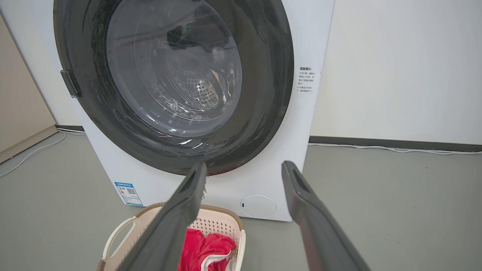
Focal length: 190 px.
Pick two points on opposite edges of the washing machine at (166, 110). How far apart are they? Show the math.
Real span ≈ 60.2 cm
Opposite edges: (75, 110), (313, 110)
Apparent span = 313 - 75 = 238 px
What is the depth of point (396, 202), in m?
0.680
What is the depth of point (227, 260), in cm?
45.6
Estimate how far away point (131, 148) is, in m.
0.486
